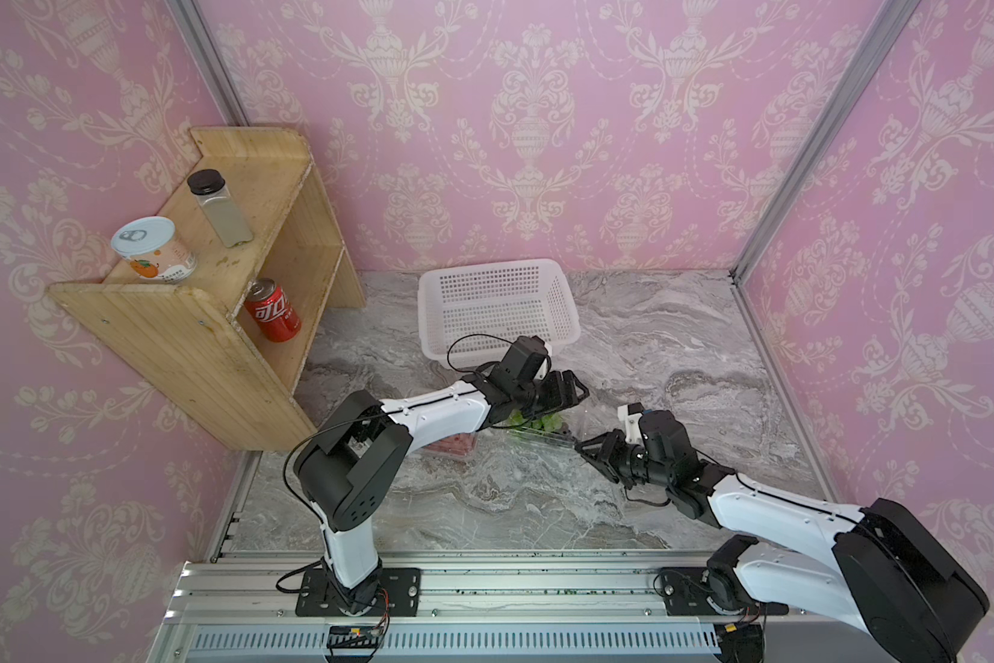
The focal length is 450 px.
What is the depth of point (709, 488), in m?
0.625
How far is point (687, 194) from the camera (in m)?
1.067
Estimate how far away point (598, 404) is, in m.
0.981
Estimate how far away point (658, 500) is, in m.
0.710
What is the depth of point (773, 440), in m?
0.922
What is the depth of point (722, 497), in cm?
60.1
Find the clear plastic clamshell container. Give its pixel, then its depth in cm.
(458, 438), 86.5 cm
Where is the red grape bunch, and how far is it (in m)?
(461, 443), 0.859 m
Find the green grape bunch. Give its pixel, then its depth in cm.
(550, 423), 89.4 cm
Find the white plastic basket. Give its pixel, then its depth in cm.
(466, 313), 113.7 cm
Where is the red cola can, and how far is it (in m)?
(279, 321), 0.773 m
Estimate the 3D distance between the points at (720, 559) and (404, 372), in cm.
70.8
